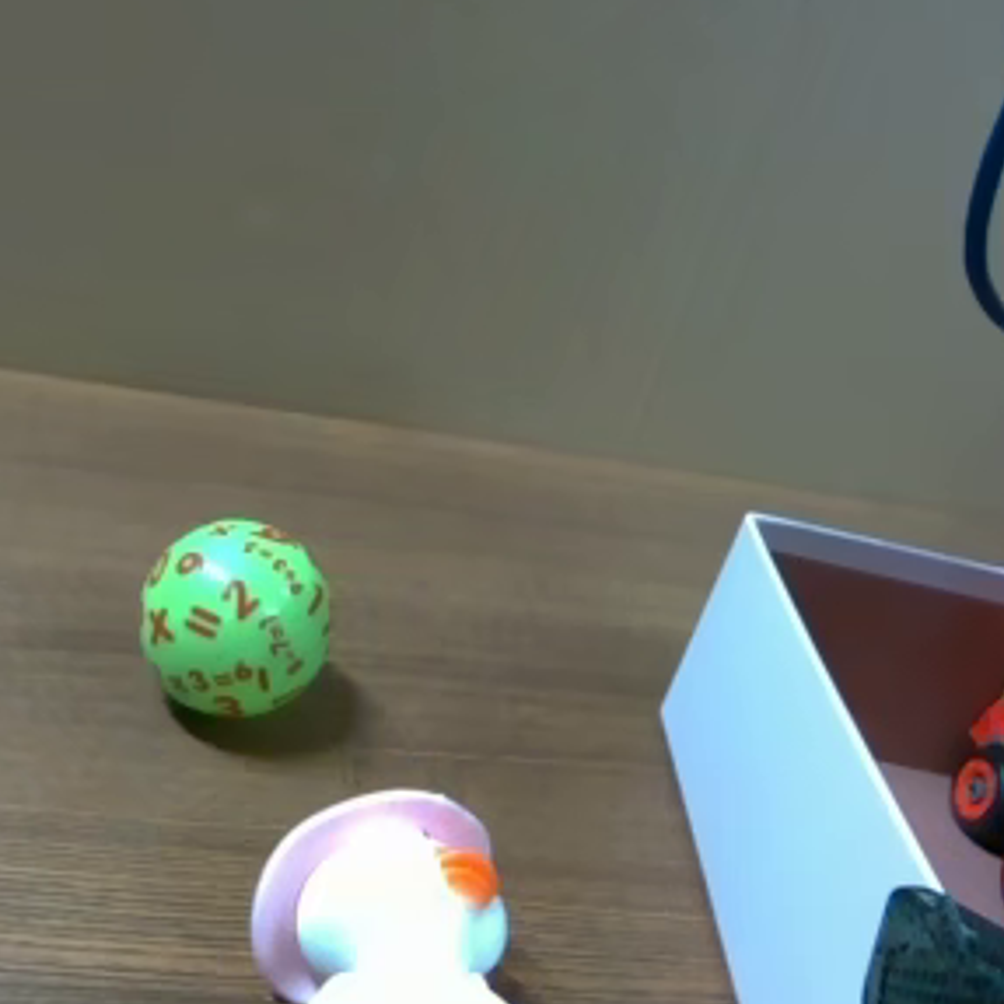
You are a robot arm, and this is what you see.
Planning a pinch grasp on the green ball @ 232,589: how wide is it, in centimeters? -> 5.9 centimeters.
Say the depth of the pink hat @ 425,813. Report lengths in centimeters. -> 29.5 centimeters.
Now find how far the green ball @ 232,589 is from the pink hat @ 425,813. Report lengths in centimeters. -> 9.7 centimeters.
